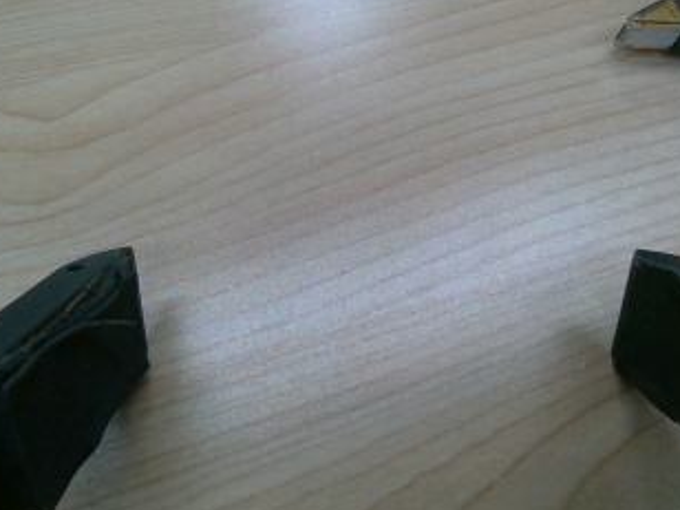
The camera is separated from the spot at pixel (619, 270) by 105 millimeters.
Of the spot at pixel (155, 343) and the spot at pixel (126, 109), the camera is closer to the spot at pixel (155, 343).
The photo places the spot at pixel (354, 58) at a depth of 129 millimeters.
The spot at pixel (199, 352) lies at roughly 97 millimeters from the camera.
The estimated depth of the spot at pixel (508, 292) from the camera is 103 millimeters.
